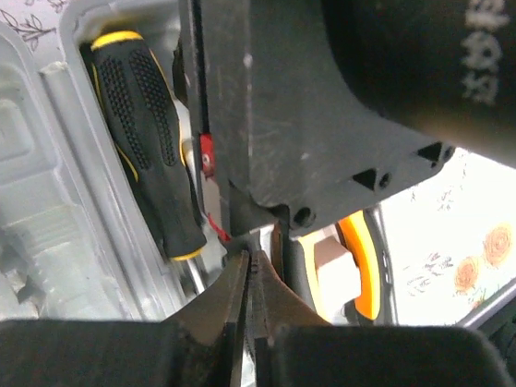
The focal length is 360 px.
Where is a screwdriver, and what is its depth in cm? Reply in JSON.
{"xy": [134, 91], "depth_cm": 10.7}
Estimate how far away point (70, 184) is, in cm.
11.9
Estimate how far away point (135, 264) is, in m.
0.137
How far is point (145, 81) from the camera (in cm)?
10.7
